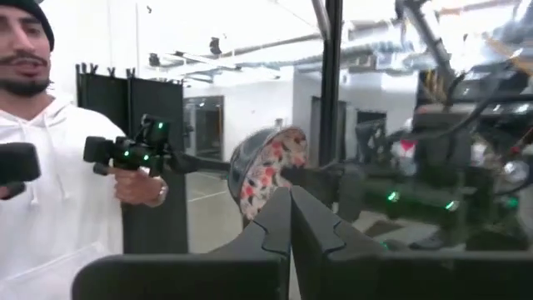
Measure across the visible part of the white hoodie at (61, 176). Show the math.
True size ≈ 40.0 cm
Endpoints: (61, 99), (61, 256)
Apparent size = 256 − 99 = 157 px
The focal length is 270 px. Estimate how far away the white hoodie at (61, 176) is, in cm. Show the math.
Distance = focal length × true size ÷ apparent size = 270 × 40.0 ÷ 157 = 68.8 cm
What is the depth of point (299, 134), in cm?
34.6
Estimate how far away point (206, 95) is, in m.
4.27
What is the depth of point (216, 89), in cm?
429.5
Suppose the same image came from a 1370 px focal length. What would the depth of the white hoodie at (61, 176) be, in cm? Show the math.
Distance = focal length × true size ÷ apparent size = 1370 × 40.0 ÷ 157 = 349.0 cm
